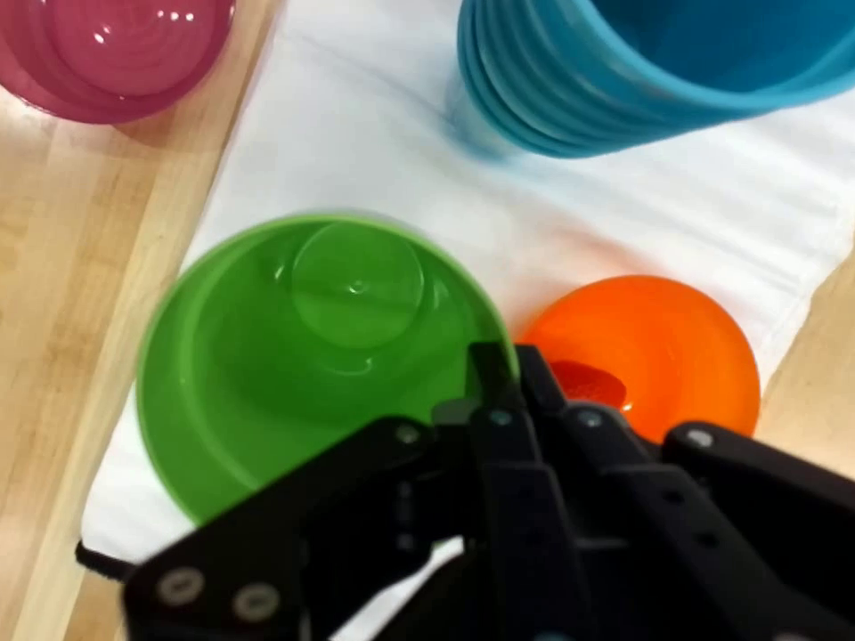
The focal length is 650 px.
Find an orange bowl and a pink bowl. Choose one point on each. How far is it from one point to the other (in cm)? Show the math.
Orange bowl: pixel (685, 347), depth ≈ 32.6 cm
Pink bowl: pixel (99, 53), depth ≈ 32.1 cm
Gap in the image plane ≈ 32.5 cm
Depth gap = 32.6 − 32.1 = 0.5 cm
Total distance = √(gap in the image plane² + depth gap²) = √(32.5² + 0.5²) = 32.5 cm
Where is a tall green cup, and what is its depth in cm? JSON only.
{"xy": [240, 356], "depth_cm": 21.4}
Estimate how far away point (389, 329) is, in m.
0.247
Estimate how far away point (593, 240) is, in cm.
34.0
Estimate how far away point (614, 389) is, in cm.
32.7
